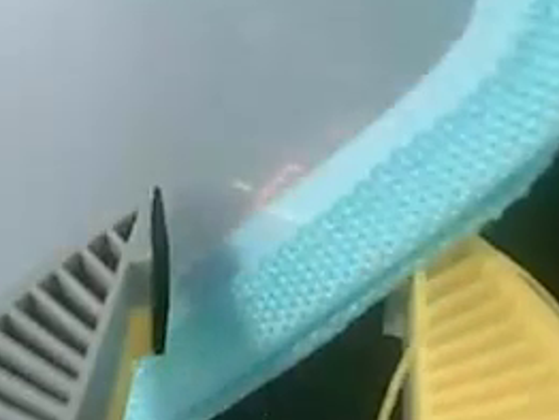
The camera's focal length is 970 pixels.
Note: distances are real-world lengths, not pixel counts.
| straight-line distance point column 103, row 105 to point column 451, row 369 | 9.3 cm |
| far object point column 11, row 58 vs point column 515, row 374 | point column 11, row 58 |
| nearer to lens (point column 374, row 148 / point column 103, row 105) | point column 374, row 148 |
